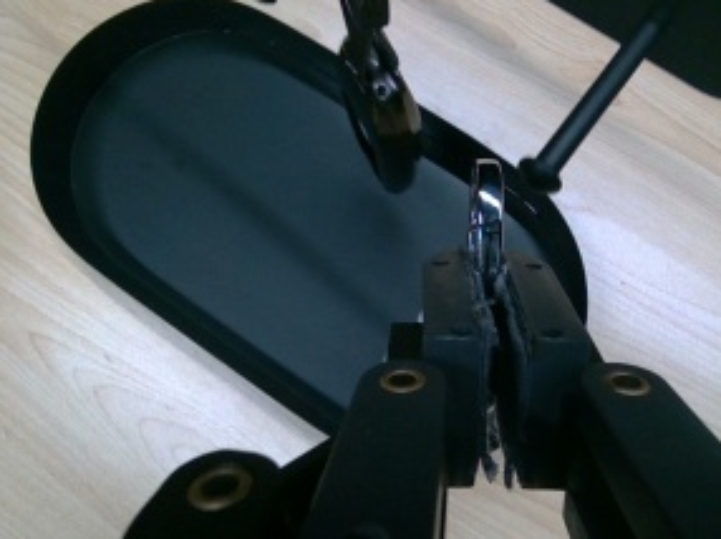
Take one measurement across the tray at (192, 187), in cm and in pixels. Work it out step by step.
Physical size ≈ 16.3 cm
Edges: (159, 310), (330, 54)
Size in the image = √((330 - 159)² + (310 - 54)²) = 308 px
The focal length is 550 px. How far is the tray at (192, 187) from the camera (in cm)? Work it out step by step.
Depth = focal length · physical size / size in the image = 550 · 16.3 / 308 = 29.1 cm
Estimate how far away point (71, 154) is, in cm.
29.7
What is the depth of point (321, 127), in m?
0.298
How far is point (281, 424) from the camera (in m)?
0.276
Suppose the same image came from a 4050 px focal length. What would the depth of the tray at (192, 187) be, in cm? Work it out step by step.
Depth = focal length · physical size / size in the image = 4050 · 16.3 / 308 = 214.3 cm
